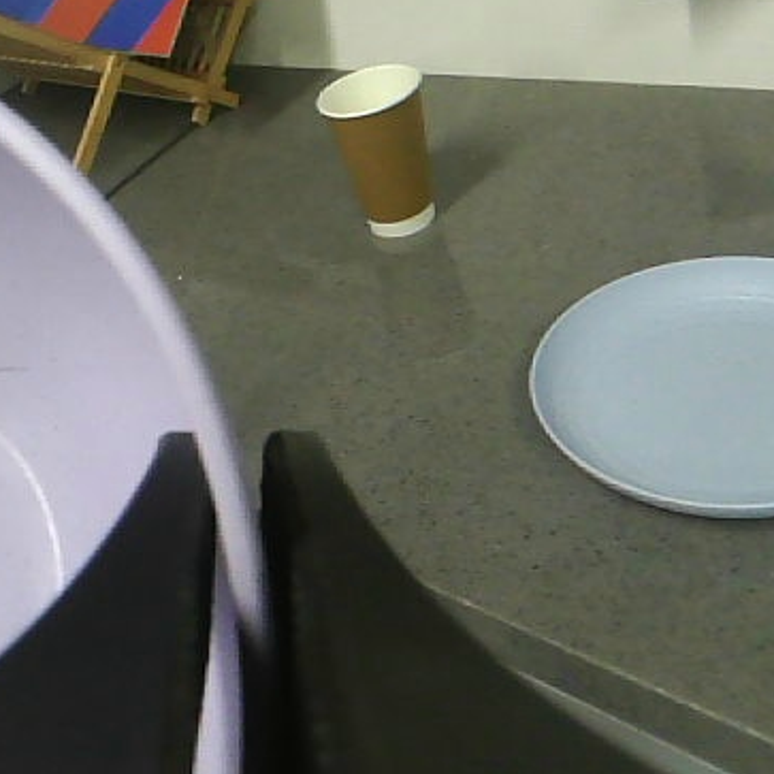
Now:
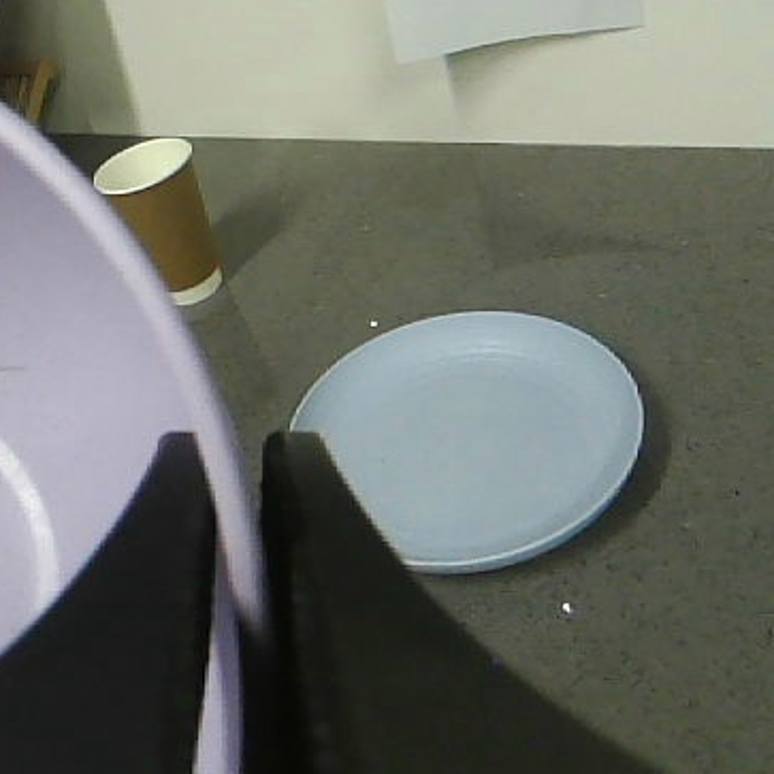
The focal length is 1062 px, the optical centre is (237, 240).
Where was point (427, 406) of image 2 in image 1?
[681, 350]
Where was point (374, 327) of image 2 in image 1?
[613, 268]
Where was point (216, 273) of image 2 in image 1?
[430, 207]
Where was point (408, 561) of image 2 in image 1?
[675, 503]
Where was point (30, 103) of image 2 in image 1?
[227, 32]
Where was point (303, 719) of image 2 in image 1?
on the gripper
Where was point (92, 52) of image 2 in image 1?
out of view
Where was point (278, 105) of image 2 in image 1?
[490, 39]
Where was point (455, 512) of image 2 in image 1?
[723, 459]
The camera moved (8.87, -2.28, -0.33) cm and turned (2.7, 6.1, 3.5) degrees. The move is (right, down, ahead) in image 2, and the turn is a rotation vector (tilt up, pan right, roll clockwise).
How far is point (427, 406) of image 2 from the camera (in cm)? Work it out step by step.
Match in image 1: (681, 350)
Lens distortion: small
Corrected for the turn = (681, 350) rotated by (-2.7, -6.1, -3.5) degrees = (562, 373)
Shift in x = 562 - 427 = 135 px
Pixels from centre = 562 - 237 = 325 px
Depth = (focal length * move right - pixels from centre * move ahead) / shift = (1062 * 8.87 - 325 * (-0.33)) / 135 = (9419.94 - (-107.25)) / 135 = 9527.19 / 135 = 70.6 cm
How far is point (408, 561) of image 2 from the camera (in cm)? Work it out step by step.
Match in image 1: (675, 503)
Lens distortion: small
Corrected for the turn = (675, 503) rotated by (-2.7, -6.1, -3.5) degrees = (568, 522)
Shift in x = 568 - 408 = 160 px
Pixels from centre = 568 - 237 = 331 px
Depth = (focal length * move right - pixels from centre * move ahead) / shift = (1062 * 8.87 - 331 * (-0.33)) / 160 = (9419.94 - (-109.23)) / 160 = 9529.17 / 160 = 59.6 cm
